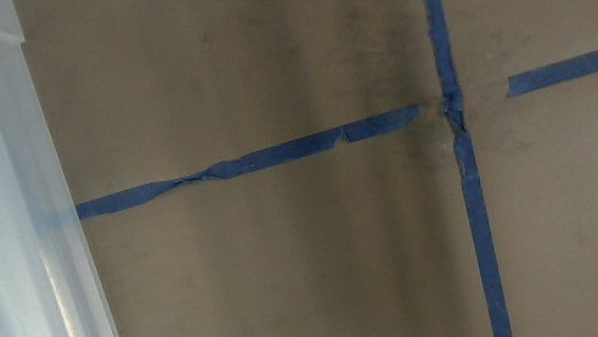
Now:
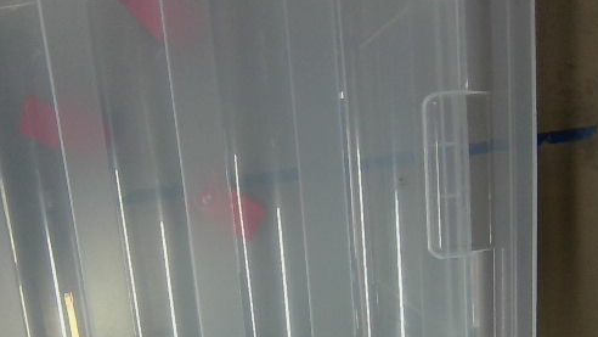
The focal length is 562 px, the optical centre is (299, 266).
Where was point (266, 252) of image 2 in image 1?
out of view
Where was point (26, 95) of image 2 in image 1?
out of view
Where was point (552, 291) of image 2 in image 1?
out of view
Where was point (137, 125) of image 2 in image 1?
out of view
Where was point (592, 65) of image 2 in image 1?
[391, 7]
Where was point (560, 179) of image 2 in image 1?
[376, 194]
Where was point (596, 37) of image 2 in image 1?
out of view
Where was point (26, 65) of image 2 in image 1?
out of view
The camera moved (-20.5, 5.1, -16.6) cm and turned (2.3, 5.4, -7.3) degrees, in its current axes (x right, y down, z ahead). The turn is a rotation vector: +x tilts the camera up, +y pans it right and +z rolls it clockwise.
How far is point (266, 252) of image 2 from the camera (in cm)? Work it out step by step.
In image 1: out of view, so can't triangulate
Depth ≈ 34.1 cm
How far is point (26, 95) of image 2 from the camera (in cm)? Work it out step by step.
In image 1: out of view, so can't triangulate
Depth ≈ 32.7 cm
